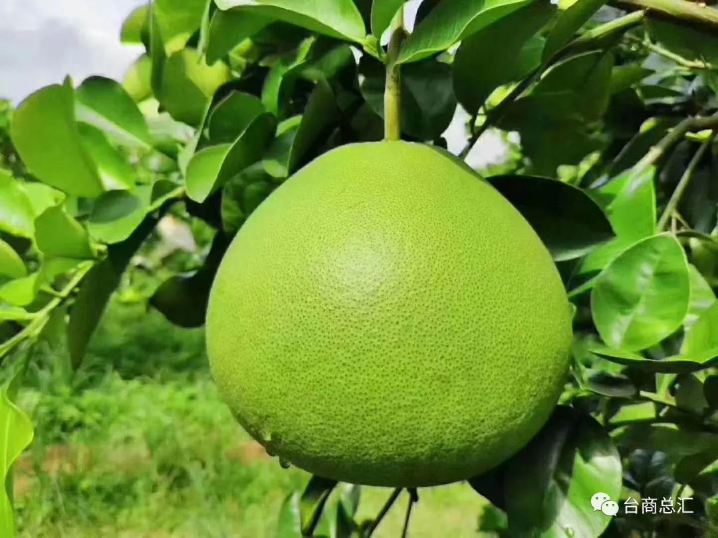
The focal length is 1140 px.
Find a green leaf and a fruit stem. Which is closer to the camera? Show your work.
Green leaf: pixel (100, 290), depth ≈ 61.9 cm
Fruit stem: pixel (394, 81), depth ≈ 51.9 cm
Depths: 51.9 < 61.9
Answer: fruit stem
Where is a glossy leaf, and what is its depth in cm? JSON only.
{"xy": [562, 113], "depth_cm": 62.0}
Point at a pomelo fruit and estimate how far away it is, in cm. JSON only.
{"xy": [387, 319], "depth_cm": 46.5}
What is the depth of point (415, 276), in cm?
47.0
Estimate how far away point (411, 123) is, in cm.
57.5
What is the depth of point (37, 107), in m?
0.566
